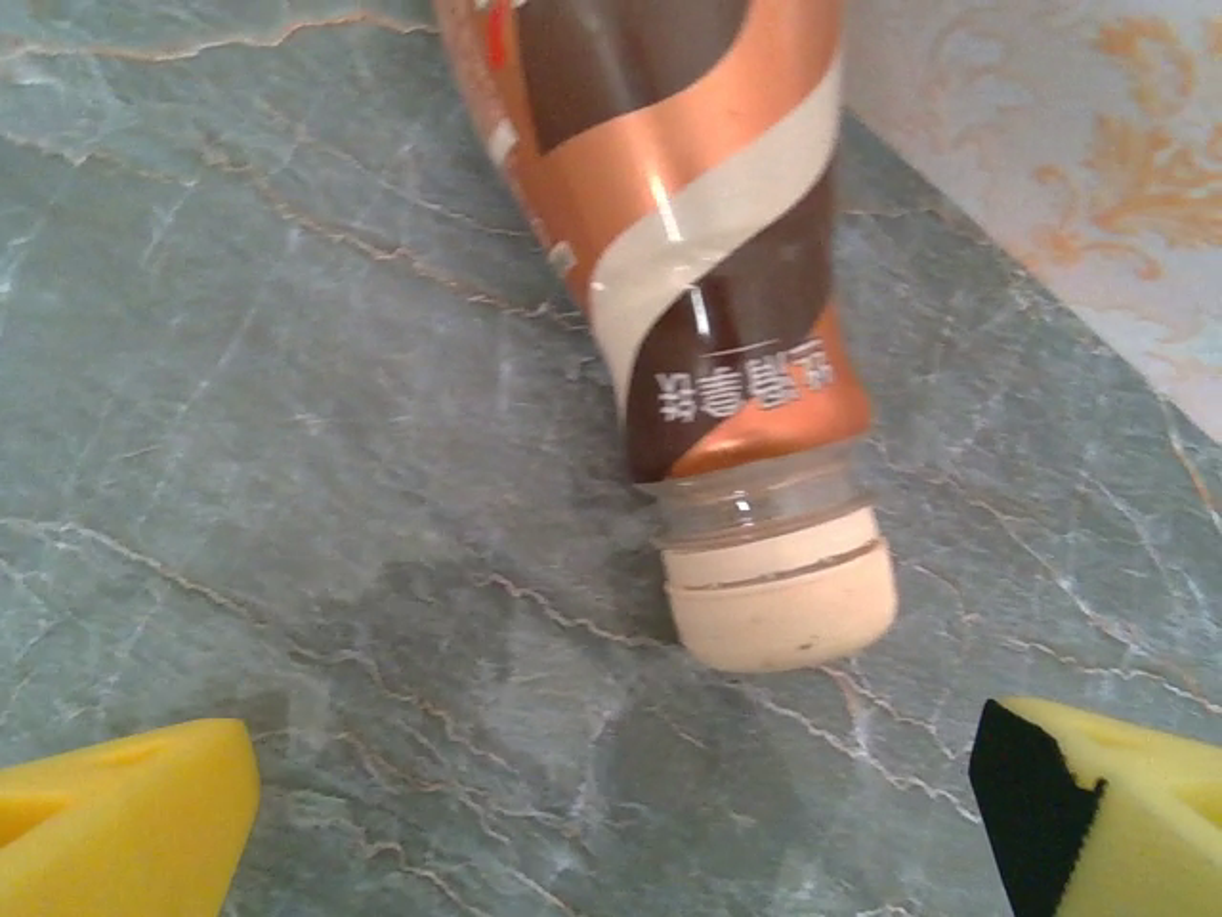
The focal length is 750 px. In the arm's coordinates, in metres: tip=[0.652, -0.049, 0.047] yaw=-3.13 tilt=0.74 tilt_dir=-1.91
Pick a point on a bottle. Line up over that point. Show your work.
Bottle: at (659, 134)
Spot straight below the gripper: (566, 719)
Gap right in the picture ≈ 0.001 m
Gap up in the picture ≈ 0.071 m
Picture right, in the arm's axes = (cos(yaw), sin(yaw)) = (cos(-3.13), sin(-3.13)) = (-1.000, -0.012)
Picture up, in the arm's axes = (-sin(yaw), cos(yaw)) = (0.012, -1.000)
Move = gap right * picture right + gap up * picture up = 0.001 * (-1.000, -0.012) + 0.071 * (0.012, -1.000) = (0.000, -0.071) m
Target = tip + move = (0.652, -0.049) + (0.000, -0.071) = (0.652, -0.120) m
Length of the move = sqrt(0.000^2 + (-0.071)^2) = 0.071 m
Lined up to begin with (within 0.02 m)? 0.071 >= 0.02, so no
